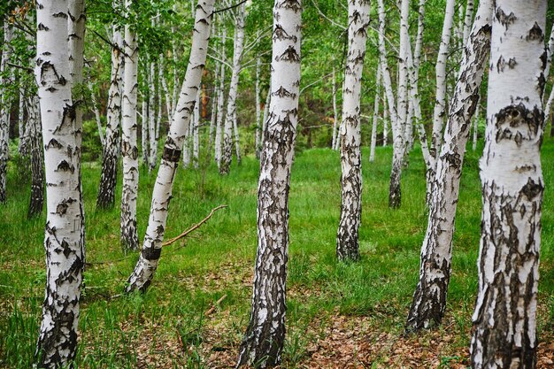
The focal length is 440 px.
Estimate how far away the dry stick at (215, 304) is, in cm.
523.4
